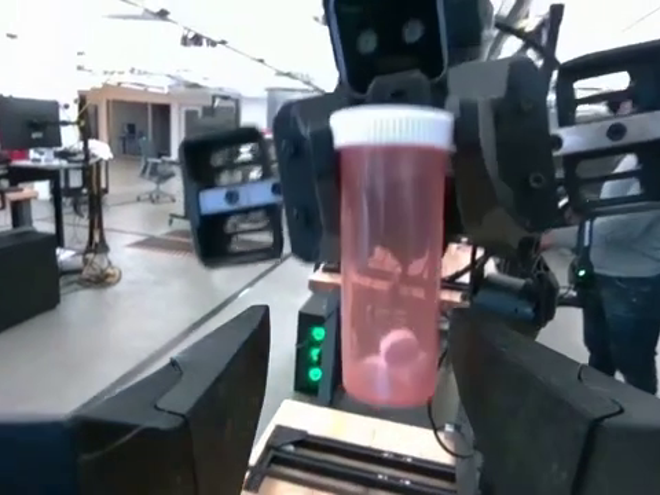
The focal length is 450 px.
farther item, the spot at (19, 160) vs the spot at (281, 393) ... The spot at (19, 160).
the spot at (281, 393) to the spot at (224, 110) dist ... 4.02 meters.
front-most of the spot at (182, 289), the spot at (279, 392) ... The spot at (279, 392).
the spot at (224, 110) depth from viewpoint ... 5.47 meters.
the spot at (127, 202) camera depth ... 6.01 meters.
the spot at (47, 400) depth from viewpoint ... 2.19 meters.
